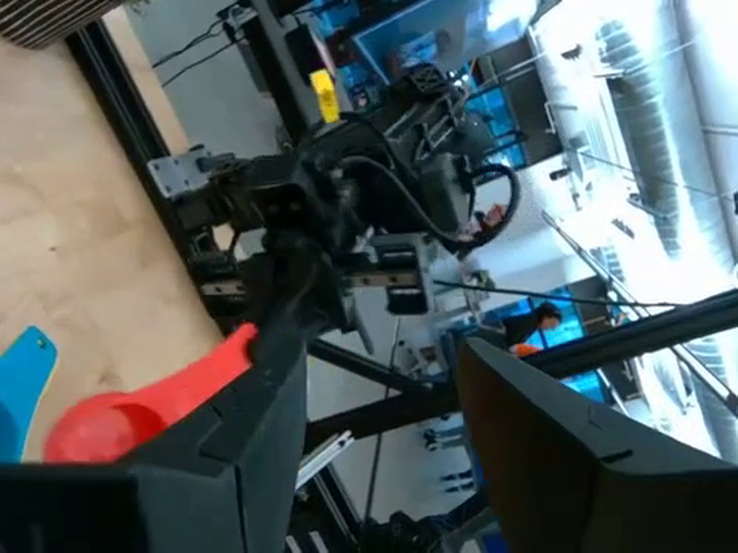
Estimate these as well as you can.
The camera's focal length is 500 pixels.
Prompt: Less than 100cm between the lens and the surface at (156, 298)? Reply YES or NO.
Response: YES

Prompt: Does the surface at (466, 31) sit beyond the 70cm mark from the camera? Reply YES or NO.
Response: YES

Prompt: Could you estimate how far the surface at (123, 182) is from the camera? Give it in cm.
Response: 58.6cm

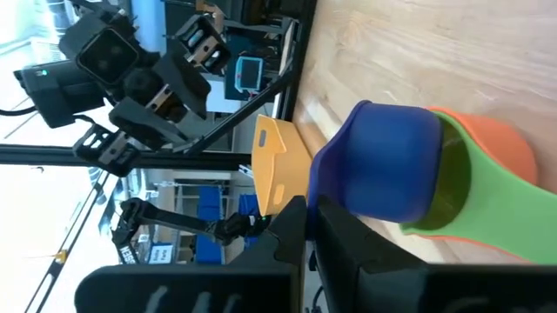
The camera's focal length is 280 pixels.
Prompt: Less than 110cm between the lens and the surface at (334, 63)? Reply YES or NO.
Response: YES

Prompt: Does the surface at (383, 142) sit beyond the 18cm mark from the camera? Reply YES or NO.
Response: NO

Prompt: Could you estimate how far the surface at (64, 215) is from the camera? Give it in cm.
Response: 334.5cm

